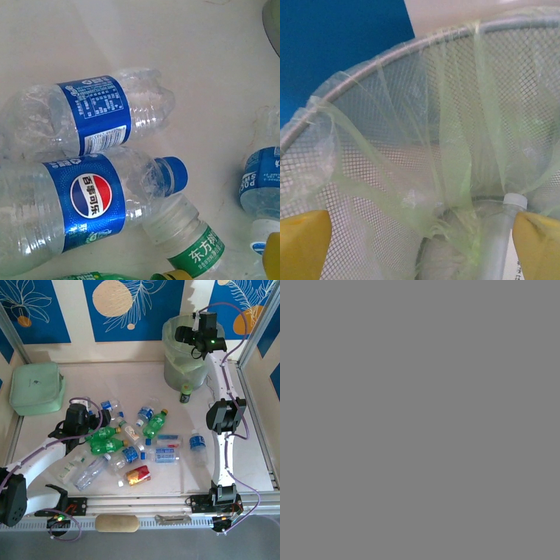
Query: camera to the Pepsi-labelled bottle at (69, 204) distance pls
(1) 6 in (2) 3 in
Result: 1
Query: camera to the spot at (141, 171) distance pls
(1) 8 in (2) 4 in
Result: 1
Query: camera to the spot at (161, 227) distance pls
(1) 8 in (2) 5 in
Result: 1
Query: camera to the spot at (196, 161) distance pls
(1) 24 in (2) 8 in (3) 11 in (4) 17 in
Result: 3
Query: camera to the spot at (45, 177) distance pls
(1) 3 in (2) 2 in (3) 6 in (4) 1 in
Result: 3
